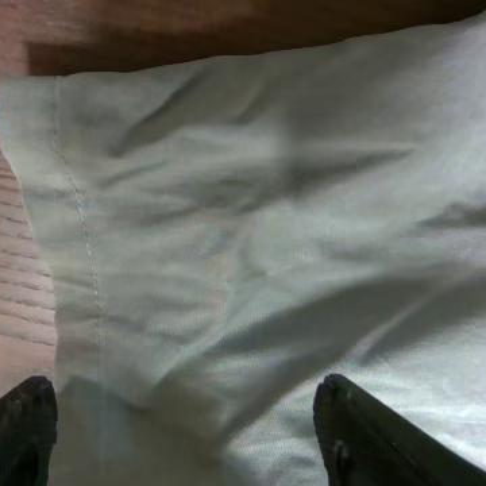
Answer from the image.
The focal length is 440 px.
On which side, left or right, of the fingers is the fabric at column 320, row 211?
It's right for the fabric at column 320, row 211.
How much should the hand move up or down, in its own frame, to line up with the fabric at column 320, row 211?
Moving 0.6 inches up aligns it.
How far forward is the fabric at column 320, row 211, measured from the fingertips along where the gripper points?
2.7 inches in the pointing direction.
